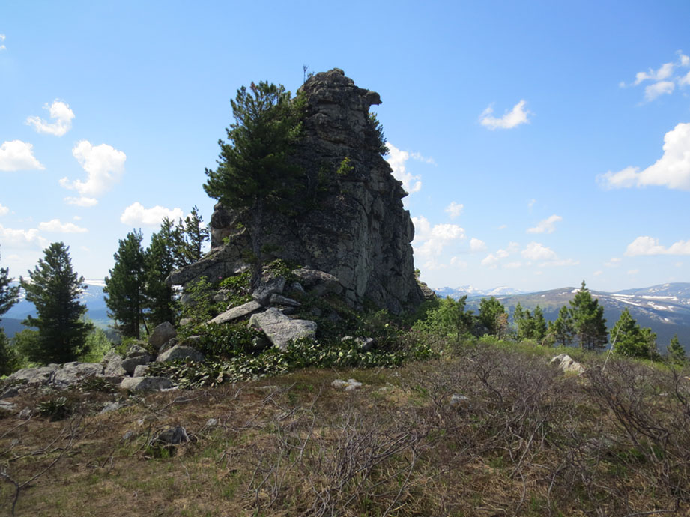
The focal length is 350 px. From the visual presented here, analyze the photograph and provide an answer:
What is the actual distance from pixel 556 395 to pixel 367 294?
20081mm

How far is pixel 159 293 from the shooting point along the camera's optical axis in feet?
80.0

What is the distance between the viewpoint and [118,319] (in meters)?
25.1

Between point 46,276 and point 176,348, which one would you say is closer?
point 176,348

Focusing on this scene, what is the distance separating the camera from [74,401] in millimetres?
7461

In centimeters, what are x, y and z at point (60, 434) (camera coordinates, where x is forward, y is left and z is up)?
(552, 452, -279)

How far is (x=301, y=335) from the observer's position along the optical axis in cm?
1178

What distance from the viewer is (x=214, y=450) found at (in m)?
5.03

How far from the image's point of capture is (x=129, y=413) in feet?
22.4

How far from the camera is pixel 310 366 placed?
409 inches

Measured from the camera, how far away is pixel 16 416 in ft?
22.6

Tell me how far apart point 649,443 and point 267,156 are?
57.6 ft

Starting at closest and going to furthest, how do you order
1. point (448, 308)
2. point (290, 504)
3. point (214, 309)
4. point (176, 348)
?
point (290, 504) → point (176, 348) → point (214, 309) → point (448, 308)

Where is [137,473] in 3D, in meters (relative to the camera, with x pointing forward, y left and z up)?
(4.44, 2.65, -2.75)

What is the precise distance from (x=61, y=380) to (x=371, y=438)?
11.3 m

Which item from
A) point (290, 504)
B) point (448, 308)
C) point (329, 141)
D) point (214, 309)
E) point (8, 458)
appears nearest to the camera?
point (290, 504)

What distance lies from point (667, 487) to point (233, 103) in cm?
2094

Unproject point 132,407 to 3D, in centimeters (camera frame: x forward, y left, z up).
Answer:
(710, 433, -304)

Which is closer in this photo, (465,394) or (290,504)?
(290,504)

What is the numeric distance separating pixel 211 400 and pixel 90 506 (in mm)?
3733

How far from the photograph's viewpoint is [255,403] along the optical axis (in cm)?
715

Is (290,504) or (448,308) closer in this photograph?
(290,504)

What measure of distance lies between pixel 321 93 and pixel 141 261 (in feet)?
60.1
